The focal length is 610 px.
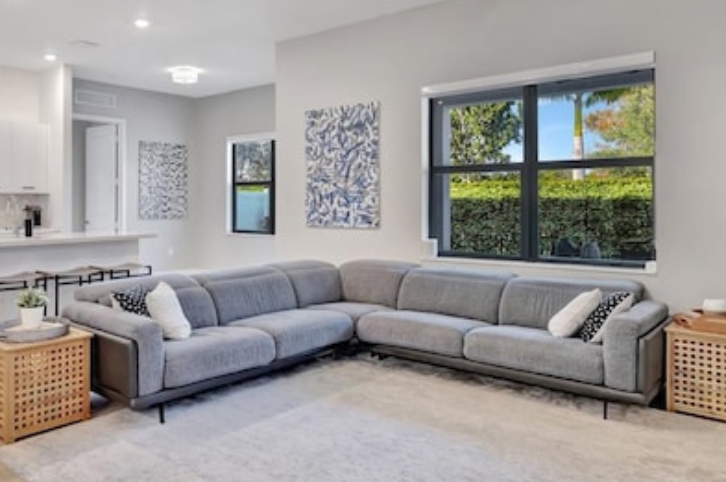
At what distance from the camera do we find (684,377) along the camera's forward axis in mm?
3948

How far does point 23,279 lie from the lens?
5152 mm

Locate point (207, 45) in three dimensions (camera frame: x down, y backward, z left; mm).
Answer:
(-2142, -6402, 1702)

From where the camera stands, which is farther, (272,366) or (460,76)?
(460,76)

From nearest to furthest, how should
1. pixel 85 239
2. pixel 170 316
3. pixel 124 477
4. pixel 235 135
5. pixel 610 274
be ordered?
pixel 124 477 < pixel 170 316 < pixel 610 274 < pixel 85 239 < pixel 235 135

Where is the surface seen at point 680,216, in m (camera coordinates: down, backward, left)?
(-0.17, -4.37, -2.08)

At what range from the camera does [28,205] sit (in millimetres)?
7042

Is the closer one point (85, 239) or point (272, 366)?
point (272, 366)

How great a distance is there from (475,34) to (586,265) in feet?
6.76

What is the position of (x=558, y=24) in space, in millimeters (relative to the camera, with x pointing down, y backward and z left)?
(-1650, -4773, -1462)

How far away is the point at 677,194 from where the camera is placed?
437cm

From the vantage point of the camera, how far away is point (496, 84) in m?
5.07

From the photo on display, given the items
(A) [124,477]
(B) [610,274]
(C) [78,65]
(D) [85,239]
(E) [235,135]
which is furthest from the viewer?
(E) [235,135]

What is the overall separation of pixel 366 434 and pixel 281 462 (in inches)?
22.6

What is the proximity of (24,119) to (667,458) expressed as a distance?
7.48m

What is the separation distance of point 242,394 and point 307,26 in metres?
3.69

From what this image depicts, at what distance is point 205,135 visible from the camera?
929 cm

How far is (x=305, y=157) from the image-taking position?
631cm

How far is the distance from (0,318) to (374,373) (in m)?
3.42

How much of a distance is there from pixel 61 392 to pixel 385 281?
9.20ft

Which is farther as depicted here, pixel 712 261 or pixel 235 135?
pixel 235 135

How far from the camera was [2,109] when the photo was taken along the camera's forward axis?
7.01 m

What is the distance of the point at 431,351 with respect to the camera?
4.44 meters
